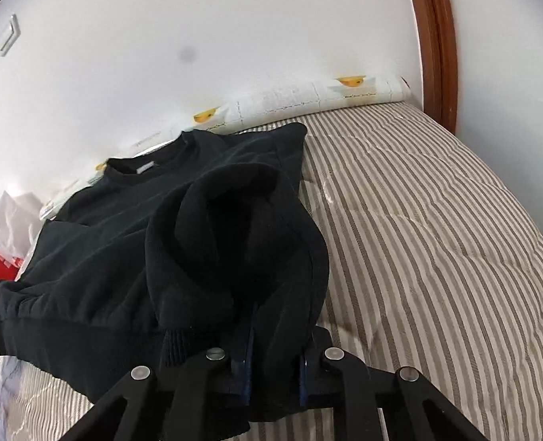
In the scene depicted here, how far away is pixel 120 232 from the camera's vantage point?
242mm

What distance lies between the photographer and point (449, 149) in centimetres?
23.9

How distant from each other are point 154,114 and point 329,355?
46.9 centimetres

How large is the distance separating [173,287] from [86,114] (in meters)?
0.498

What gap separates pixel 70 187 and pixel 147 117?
27.0 cm

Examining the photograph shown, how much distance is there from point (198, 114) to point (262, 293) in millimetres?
382

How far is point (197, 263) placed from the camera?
106 millimetres

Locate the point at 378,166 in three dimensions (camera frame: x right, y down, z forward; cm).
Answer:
(11.3, -6.0, 24.2)

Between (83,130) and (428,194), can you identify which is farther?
(83,130)

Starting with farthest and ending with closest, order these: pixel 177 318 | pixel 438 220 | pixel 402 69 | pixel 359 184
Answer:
1. pixel 402 69
2. pixel 359 184
3. pixel 438 220
4. pixel 177 318

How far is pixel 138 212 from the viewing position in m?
0.258

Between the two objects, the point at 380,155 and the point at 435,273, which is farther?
the point at 380,155

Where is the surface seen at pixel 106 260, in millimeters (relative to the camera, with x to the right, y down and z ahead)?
(-131, 29, 164)

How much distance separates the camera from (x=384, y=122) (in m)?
0.307

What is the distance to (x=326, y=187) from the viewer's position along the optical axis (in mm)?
236

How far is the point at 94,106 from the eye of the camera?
0.360m

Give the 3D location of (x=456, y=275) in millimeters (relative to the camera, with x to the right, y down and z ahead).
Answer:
(134, 36, 139)

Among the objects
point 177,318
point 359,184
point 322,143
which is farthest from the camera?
point 322,143

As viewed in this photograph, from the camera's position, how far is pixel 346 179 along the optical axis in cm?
23.8

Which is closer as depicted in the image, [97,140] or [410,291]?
[410,291]

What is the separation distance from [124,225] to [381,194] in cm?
27.6

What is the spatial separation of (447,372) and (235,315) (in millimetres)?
130

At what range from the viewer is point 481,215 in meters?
0.165
